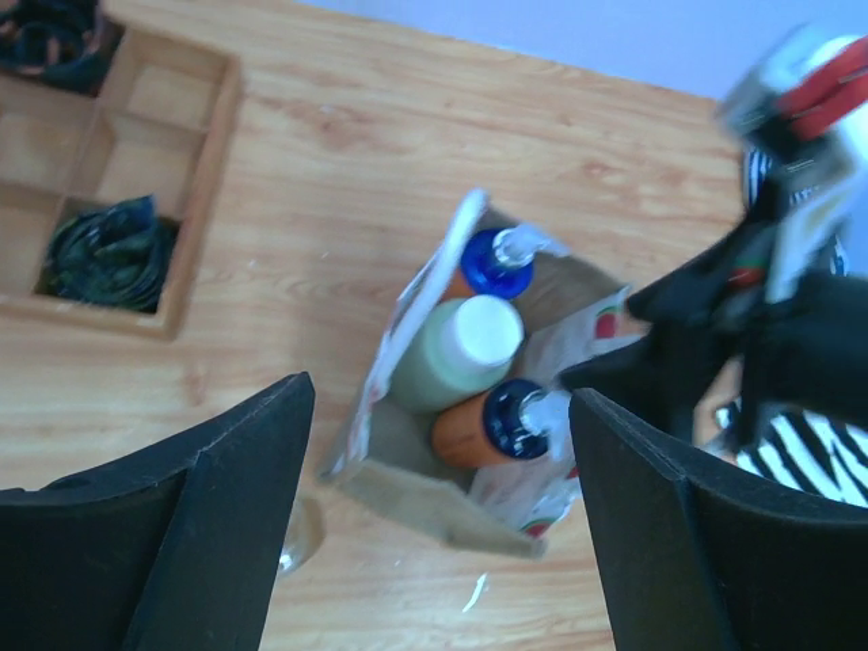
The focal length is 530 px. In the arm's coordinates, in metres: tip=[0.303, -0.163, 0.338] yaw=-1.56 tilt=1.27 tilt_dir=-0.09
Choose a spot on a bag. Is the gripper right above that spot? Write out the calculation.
Bag: pixel (377, 475)
Spot straight below the gripper: (316, 488)
Gap right in the image ≈ 0.023 m
Gap up in the image ≈ -0.001 m
Image right, in the arm's axes = (cos(yaw), sin(yaw)) = (cos(-1.56), sin(-1.56)) = (0.011, -1.000)
Image up, in the arm's axes = (-sin(yaw), cos(yaw)) = (1.000, 0.011)
Move = gap right * image right + gap up * image up = 0.023 * (0.011, -1.000) + (-0.001) * (1.000, 0.011) = (-0.001, -0.023) m
Goal = tip + move = (0.303, -0.163) + (-0.001, -0.023) = (0.302, -0.186) m
Length of the move = sqrt((-0.001)^2 + (-0.023)^2) = 0.023 m
Lined up (within 0.02 m)? 0.023 >= 0.02, so no
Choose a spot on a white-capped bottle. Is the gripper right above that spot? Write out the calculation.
White-capped bottle: pixel (463, 351)
Spot straight below the gripper: (316, 488)
Gap right in the image ≈ 0.067 m
Gap up in the image ≈ 0.074 m
Image right, in the arm's axes = (cos(yaw), sin(yaw)) = (cos(-1.56), sin(-1.56)) = (0.011, -1.000)
Image up, in the arm's axes = (-sin(yaw), cos(yaw)) = (1.000, 0.011)
Move = gap right * image right + gap up * image up = 0.067 * (0.011, -1.000) + 0.074 * (1.000, 0.011) = (0.075, -0.066) m
Goal = tip + move = (0.303, -0.163) + (0.075, -0.066) = (0.378, -0.229) m
Length of the move = sqrt(0.075^2 + (-0.066)^2) = 0.100 m
Lined up (within 0.02 m)? 0.100 >= 0.02, so no
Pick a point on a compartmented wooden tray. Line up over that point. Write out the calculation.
Compartmented wooden tray: pixel (152, 134)
Spot straight below the gripper: (316, 488)
Gap right in the image ≈ -0.175 m
Gap up in the image ≈ 0.278 m
Image right, in the arm's axes = (cos(yaw), sin(yaw)) = (cos(-1.56), sin(-1.56)) = (0.011, -1.000)
Image up, in the arm's axes = (-sin(yaw), cos(yaw)) = (1.000, 0.011)
Move = gap right * image right + gap up * image up = -0.175 * (0.011, -1.000) + 0.278 * (1.000, 0.011) = (0.276, 0.178) m
Goal = tip + move = (0.303, -0.163) + (0.276, 0.178) = (0.579, 0.015) m
Length of the move = sqrt(0.276^2 + 0.178^2) = 0.328 m
Already lined up (within 0.02 m)? 0.328 >= 0.02, so no
